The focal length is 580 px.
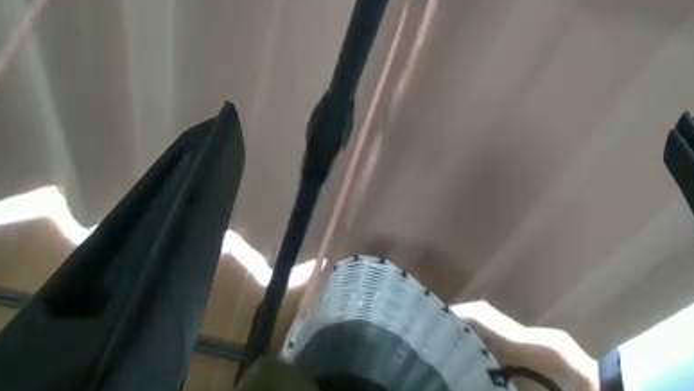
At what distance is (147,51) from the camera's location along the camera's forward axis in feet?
2.73

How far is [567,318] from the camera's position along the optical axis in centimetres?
128.7

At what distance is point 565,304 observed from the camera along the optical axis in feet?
4.09

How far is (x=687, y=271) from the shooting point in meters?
1.03

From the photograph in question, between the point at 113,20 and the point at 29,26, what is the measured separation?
120 mm

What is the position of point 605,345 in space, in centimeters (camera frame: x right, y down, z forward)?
(58.4, 34.0, 127.6)

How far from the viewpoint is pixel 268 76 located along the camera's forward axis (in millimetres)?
841

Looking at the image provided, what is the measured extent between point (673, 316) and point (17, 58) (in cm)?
120.6

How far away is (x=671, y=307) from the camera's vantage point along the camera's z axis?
1084 mm

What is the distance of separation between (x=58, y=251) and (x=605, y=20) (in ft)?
3.27

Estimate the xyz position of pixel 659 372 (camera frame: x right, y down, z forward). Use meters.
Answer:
(0.614, 0.350, 1.100)

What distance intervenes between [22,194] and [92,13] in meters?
0.52

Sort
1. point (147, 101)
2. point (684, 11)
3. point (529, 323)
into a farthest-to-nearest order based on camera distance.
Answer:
point (529, 323)
point (147, 101)
point (684, 11)

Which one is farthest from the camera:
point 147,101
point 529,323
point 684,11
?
point 529,323

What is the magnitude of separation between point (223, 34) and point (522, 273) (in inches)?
30.60

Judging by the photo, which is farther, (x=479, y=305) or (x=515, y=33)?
(x=479, y=305)

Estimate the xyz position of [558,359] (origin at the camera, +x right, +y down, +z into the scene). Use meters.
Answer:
(0.482, 0.374, 1.298)

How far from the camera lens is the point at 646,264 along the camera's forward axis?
1.09 m

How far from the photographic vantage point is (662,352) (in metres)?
1.11

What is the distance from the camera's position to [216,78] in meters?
0.85

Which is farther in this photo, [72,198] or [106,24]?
[72,198]

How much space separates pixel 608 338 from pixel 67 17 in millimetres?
1192
